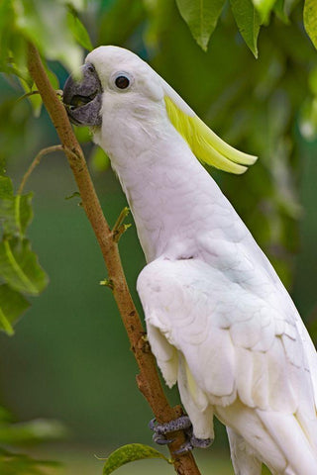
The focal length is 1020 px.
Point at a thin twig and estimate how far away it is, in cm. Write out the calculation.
Pixel: (37, 163)
Edges: (18, 194), (53, 145)
Size in pixels = sqrt((53 - 18)**2 + (194 - 145)**2) = 60 px
Real size ~ 4.0 cm
Distance = focal length * real size / size in pixels = 1020 * 4.0 / 60 = 68.0 cm
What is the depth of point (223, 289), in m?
0.705
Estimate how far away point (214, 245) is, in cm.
72.9
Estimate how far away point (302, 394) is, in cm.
69.6
